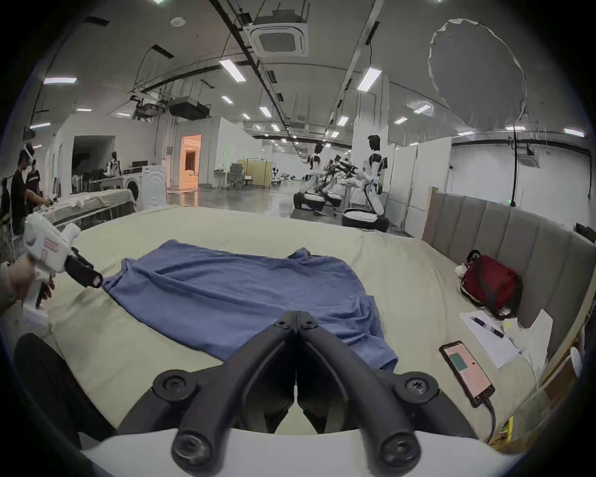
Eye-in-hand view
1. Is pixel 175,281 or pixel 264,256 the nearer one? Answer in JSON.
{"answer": "pixel 175,281"}
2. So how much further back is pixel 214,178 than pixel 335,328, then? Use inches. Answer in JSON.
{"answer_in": 237.8}
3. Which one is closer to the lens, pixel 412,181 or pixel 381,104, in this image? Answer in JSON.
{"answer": "pixel 412,181"}
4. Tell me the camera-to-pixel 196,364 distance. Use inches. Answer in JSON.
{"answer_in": 7.3}
